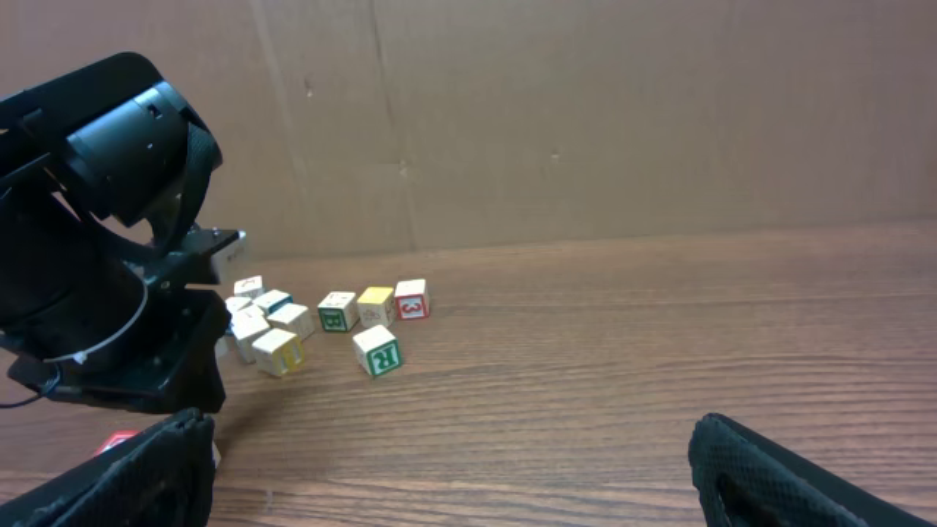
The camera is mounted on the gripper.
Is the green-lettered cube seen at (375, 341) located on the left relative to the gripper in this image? yes
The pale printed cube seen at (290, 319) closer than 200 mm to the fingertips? no
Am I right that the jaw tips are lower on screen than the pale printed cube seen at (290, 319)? Yes.
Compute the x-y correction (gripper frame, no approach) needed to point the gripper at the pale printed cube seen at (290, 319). The sideways and vertical offset from the gripper's axis to the pale printed cube seen at (290, 319) is 172 mm to the left and 173 mm down.
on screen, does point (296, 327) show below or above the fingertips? In the image, point (296, 327) is above the fingertips.
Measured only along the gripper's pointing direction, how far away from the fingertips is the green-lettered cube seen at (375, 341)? Roughly 271 mm ahead of the tips.
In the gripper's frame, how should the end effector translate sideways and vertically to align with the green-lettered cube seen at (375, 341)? Move 78 mm to the left and 161 mm down.
